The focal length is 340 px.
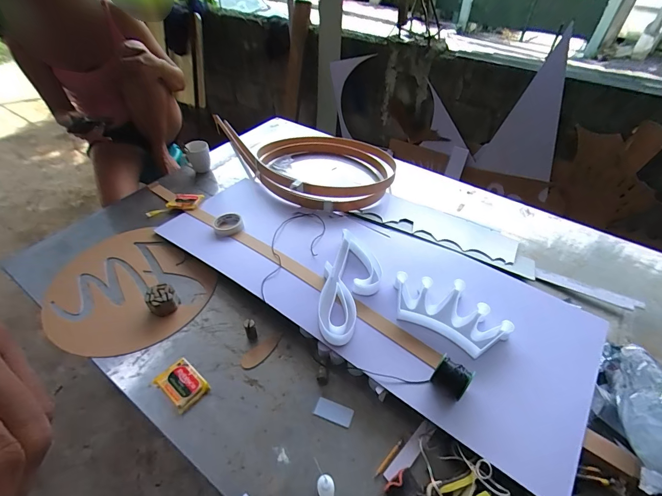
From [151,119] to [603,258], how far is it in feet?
5.06

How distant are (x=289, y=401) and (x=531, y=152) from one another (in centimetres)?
166.7

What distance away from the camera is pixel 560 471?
0.63 m

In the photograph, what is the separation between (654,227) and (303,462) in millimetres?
1859

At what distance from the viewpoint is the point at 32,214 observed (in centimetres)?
211.7

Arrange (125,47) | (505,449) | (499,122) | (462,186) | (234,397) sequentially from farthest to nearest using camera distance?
(499,122) > (462,186) > (125,47) > (234,397) > (505,449)

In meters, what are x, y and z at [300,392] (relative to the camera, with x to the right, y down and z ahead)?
(-0.067, 0.319, 0.762)

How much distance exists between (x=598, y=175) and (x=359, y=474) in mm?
1700

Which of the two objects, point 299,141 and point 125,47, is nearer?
point 125,47

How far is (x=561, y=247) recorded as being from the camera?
1.07m

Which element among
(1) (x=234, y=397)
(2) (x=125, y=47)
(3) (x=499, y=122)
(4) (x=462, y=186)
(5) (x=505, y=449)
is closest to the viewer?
(5) (x=505, y=449)

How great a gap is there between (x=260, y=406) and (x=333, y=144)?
1.04m

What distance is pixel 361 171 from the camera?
140.0cm

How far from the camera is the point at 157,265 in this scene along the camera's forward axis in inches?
39.84

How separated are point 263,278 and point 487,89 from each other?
5.089ft

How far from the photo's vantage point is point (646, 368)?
2.191 ft

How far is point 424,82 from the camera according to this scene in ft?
6.02

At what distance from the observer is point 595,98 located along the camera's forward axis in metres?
1.47

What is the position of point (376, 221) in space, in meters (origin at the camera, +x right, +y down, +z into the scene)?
(0.145, -0.085, 1.092)

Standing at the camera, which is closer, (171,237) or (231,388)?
(231,388)

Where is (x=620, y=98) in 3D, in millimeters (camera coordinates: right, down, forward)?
(1187, -612, 1411)

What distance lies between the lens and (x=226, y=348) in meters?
0.83

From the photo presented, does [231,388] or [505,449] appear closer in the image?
[505,449]
